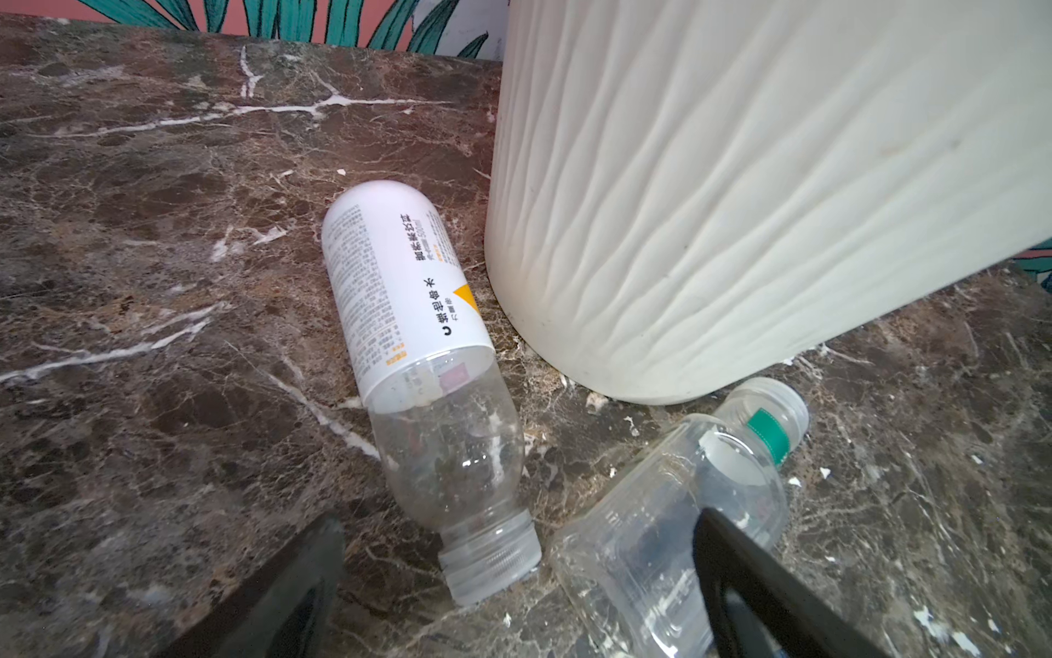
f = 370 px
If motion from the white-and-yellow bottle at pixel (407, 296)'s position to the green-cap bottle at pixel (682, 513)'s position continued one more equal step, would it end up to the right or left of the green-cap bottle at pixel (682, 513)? Right
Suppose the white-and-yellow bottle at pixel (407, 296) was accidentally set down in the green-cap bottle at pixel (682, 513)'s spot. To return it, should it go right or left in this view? Left
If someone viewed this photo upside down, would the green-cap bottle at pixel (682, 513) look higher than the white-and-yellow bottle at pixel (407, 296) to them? Yes
